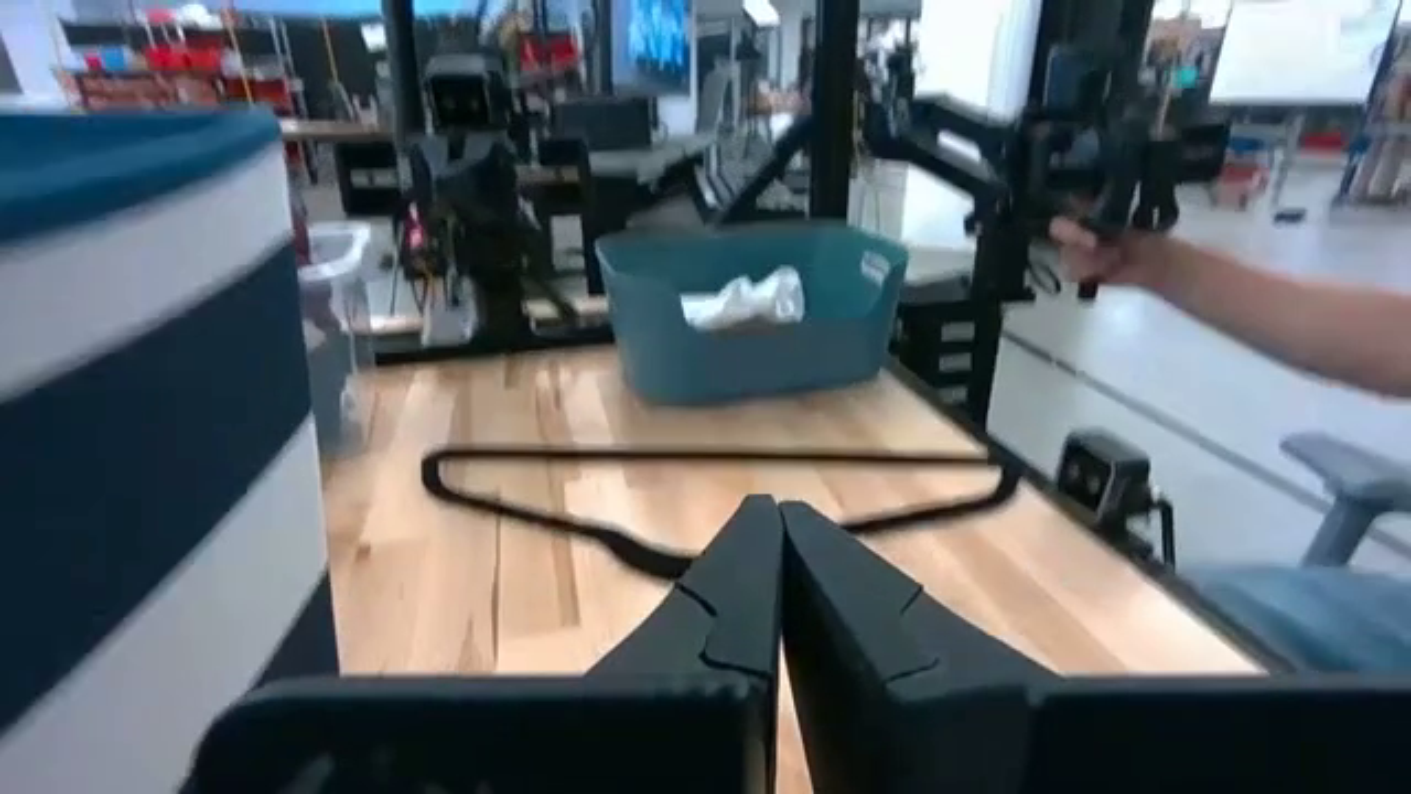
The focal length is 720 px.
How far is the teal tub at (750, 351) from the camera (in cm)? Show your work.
Physical size ~ 25.4 cm
Edges: (612, 322), (898, 302)
Apparent size = sqrt((898 - 612)**2 + (322 - 302)**2) = 287 px
Distance = focal length * physical size / apparent size = 720 * 25.4 / 287 = 63.7 cm
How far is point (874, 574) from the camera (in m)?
0.079
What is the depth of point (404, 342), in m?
0.722
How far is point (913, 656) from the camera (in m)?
0.061
